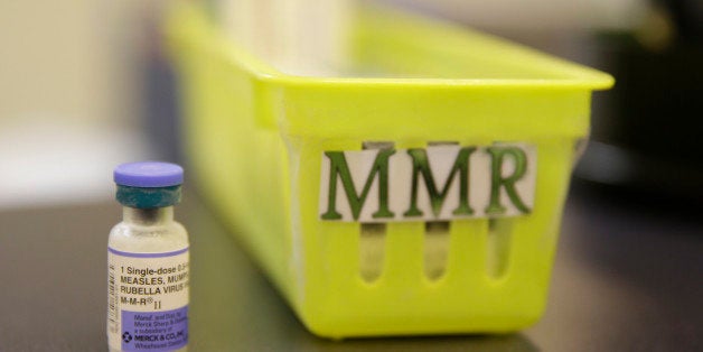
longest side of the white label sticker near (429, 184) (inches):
1.8
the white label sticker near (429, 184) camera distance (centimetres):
29.6
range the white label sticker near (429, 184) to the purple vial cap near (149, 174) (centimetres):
5.9
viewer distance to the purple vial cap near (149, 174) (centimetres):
28.5
